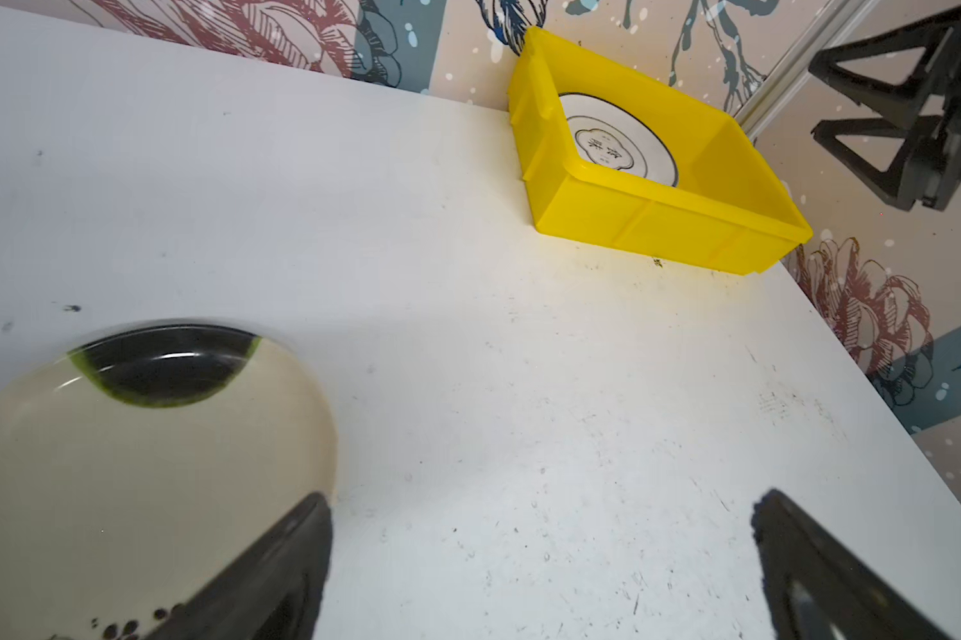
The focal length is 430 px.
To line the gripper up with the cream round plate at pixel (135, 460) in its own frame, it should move 7.8 inches left and 3.5 inches down.
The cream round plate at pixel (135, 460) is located 9.2 inches from the end effector's fingertips.
